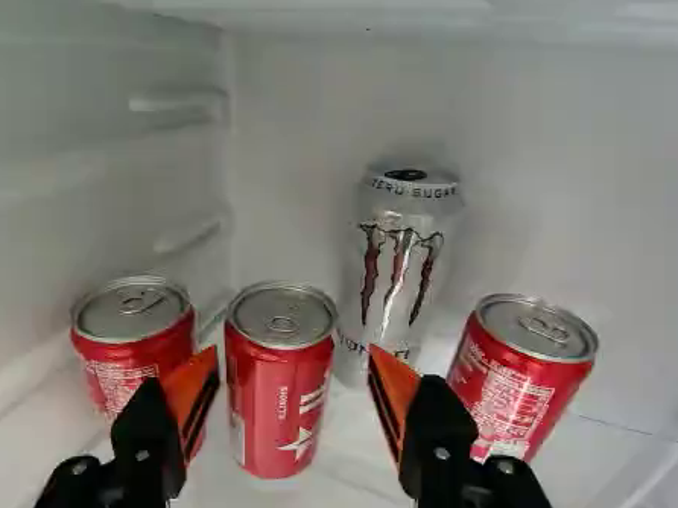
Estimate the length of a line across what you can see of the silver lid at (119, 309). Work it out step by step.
True size ≈ 5.3 cm
Edge pixels: (74, 313), (189, 304)
Size in the image = √((189 - 74)² + (313 - 304)²) = 115 px
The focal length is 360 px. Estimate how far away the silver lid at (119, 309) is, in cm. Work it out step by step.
Distance from the camera = focal length · true size / size in the image = 360 · 5.3 / 115 = 16.6 cm
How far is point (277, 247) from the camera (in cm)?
30.8
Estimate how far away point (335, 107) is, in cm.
24.6
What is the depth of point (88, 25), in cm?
16.0
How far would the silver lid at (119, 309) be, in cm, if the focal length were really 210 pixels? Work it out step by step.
Distance from the camera = focal length · true size / size in the image = 210 · 5.3 / 115 = 9.7 cm
